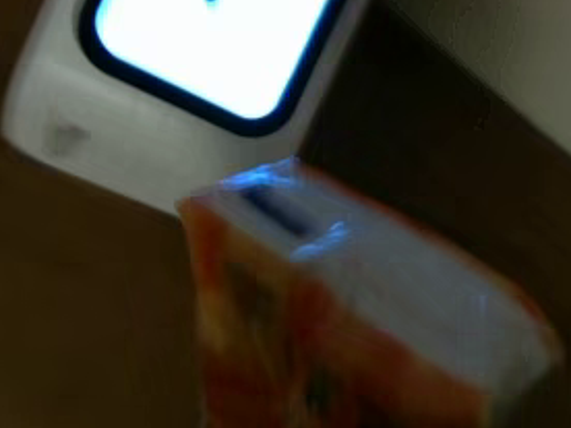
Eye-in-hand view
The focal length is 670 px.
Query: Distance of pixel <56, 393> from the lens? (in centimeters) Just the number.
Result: 25.0
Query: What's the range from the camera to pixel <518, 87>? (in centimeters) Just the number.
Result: 34.1
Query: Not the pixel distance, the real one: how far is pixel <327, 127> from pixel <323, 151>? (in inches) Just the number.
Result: 0.5
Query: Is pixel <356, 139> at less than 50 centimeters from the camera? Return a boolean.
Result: True
